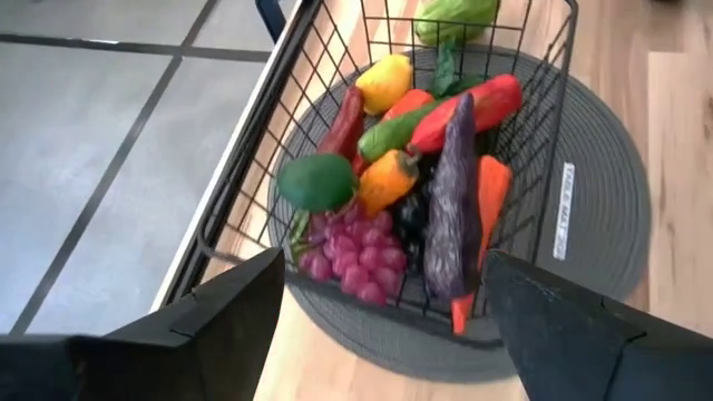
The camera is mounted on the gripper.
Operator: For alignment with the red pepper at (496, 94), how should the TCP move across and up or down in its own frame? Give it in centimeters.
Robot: 11.3 right; 3.8 up
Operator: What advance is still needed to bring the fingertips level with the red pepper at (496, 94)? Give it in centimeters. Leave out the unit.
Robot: 24.3
